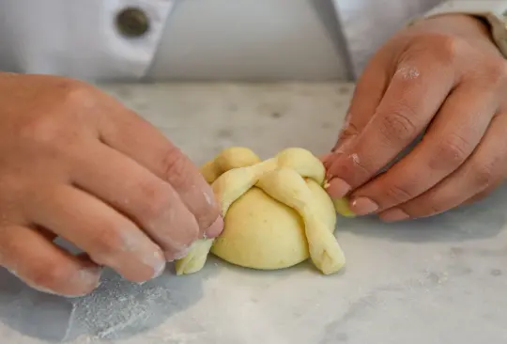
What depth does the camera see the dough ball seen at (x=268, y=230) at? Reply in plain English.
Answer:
The camera is 53.3 centimeters from the dough ball seen at (x=268, y=230).
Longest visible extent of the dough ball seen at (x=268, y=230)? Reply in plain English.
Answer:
Roughly 6.6 centimeters.
